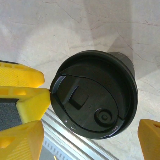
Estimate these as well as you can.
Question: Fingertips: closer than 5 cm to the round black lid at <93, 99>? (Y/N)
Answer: Y

